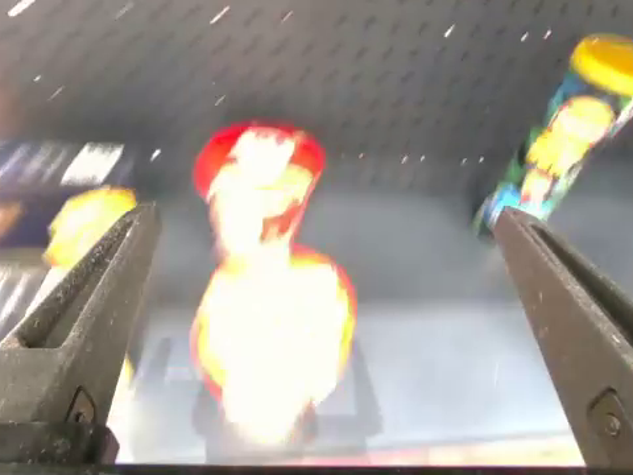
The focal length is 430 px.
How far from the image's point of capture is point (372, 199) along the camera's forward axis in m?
0.502

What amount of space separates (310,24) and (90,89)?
20.1 cm

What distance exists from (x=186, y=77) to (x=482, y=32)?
0.271 m

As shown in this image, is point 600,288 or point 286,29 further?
point 286,29

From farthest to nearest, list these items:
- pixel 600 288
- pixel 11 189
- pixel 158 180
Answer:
pixel 158 180 → pixel 11 189 → pixel 600 288

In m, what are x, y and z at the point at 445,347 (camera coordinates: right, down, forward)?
(0.113, 0.097, 0.387)

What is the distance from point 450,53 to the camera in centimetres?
41.5

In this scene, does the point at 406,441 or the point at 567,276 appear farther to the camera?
the point at 406,441

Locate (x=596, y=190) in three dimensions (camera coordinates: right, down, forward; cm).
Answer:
(37.5, -6.2, 59.9)

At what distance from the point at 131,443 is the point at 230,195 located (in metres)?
0.190

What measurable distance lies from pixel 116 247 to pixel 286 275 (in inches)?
7.52

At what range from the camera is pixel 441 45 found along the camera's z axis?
40.7 cm

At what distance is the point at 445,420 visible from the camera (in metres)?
0.343

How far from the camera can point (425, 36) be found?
1.305 ft

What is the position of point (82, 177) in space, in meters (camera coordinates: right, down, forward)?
(-0.177, -0.045, 0.320)

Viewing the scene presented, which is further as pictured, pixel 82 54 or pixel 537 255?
pixel 82 54

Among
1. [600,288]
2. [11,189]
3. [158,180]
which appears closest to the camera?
[600,288]

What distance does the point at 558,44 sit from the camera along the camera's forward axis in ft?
1.411

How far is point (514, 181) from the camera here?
0.432m

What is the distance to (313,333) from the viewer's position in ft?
0.842

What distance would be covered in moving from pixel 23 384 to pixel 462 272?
43.2cm

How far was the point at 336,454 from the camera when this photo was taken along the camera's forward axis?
0.310 metres

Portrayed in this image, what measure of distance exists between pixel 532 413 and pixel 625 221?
0.348m
